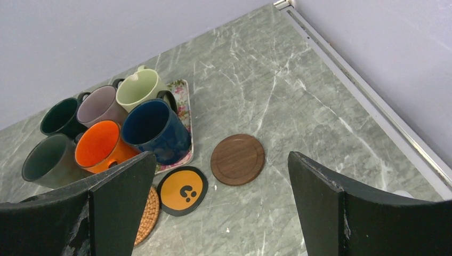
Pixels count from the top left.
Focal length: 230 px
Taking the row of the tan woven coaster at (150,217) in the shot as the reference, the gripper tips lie above it.
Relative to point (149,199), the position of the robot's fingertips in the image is higher.
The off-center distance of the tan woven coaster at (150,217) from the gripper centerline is 120 millimetres to the left.
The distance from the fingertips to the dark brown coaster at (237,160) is 225 millimetres.
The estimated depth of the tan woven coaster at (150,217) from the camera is 361 millimetres.
